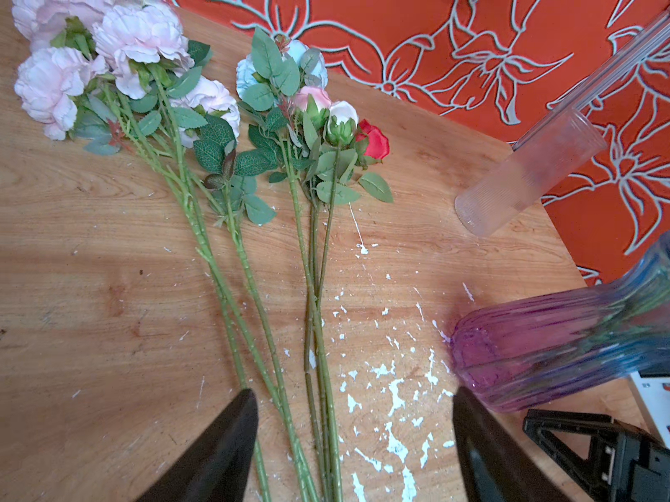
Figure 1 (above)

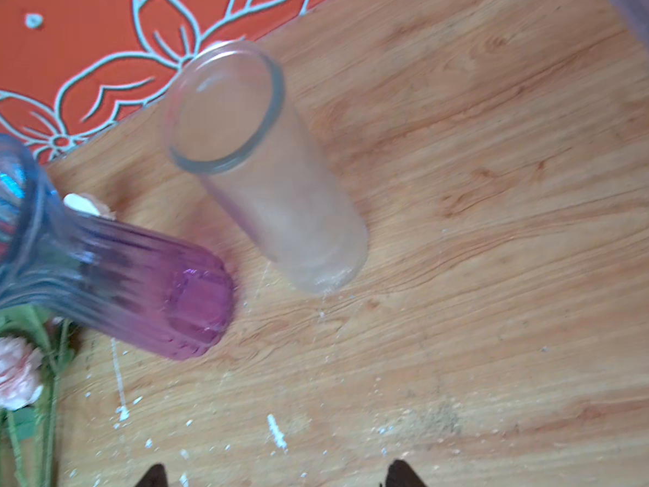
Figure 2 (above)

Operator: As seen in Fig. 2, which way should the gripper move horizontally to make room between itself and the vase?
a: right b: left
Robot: a
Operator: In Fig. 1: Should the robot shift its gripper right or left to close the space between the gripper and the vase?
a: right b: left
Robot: a
